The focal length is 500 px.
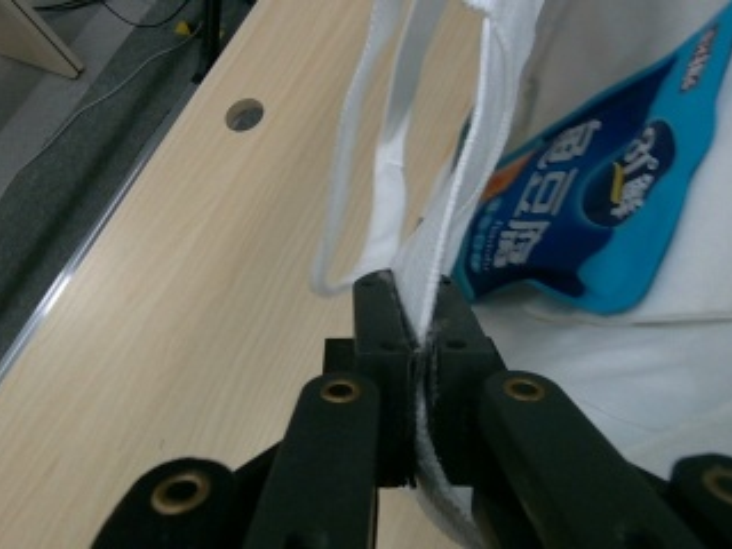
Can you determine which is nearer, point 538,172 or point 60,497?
point 538,172

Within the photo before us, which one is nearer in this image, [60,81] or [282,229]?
[282,229]

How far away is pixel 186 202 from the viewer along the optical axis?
56.4 cm

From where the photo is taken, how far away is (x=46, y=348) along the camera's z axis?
524 mm

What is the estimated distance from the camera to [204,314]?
0.505 metres

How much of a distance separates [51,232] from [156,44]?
2.683 ft

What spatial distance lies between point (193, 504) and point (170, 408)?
1.520 ft

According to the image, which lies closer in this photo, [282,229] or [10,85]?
[282,229]

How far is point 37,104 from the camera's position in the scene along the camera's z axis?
184.1 cm

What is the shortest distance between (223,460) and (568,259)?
34.0 centimetres

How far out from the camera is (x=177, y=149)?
1.965ft

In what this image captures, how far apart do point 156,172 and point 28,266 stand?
126.6 centimetres

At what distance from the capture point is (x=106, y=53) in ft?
6.210

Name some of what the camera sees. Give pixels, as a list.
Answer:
- blue snack packet (607, 195)

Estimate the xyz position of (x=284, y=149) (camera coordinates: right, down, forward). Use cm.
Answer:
(-9.3, -14.3, 56.9)

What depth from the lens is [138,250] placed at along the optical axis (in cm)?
55.1

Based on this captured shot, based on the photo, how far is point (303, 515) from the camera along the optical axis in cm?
5.1

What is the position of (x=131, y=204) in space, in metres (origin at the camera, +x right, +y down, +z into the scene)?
(-0.275, -0.082, 0.578)
